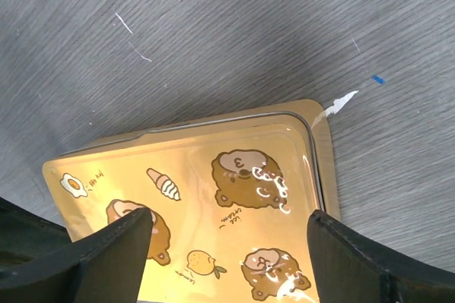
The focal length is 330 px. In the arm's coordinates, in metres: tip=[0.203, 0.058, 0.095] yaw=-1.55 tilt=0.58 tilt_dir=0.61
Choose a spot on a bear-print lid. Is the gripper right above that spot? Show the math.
Bear-print lid: at (229, 175)
Where the gripper would land: (244, 193)
Error right in the image ≈ -0.008 m
Error up in the image ≈ 0.010 m
Image right, in the arm's axes = (cos(yaw), sin(yaw)) = (cos(-1.55), sin(-1.55)) = (0.021, -1.000)
Image up, in the arm's axes = (-sin(yaw), cos(yaw)) = (1.000, 0.021)
Move = error right × image right + error up × image up = -0.008 × (0.021, -1.000) + 0.010 × (1.000, 0.021) = (0.010, 0.008) m
Target = tip + move = (0.203, 0.058) + (0.010, 0.008) = (0.213, 0.066) m
Distance to move = √(0.010² + 0.008²) = 0.013 m
Lined up (within 0.02 m)? 0.013 < 0.02, so yes
